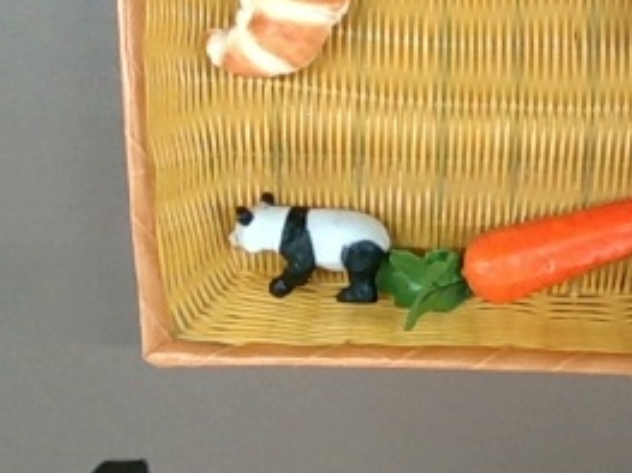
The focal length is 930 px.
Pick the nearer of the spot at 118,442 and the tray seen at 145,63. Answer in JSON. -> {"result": "tray seen at 145,63"}
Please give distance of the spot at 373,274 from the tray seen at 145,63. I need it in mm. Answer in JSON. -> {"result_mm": 169}
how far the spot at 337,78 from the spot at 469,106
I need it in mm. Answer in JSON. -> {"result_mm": 78}
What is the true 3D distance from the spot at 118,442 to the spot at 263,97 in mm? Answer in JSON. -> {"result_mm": 233}
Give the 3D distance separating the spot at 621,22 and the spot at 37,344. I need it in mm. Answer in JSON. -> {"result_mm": 400}
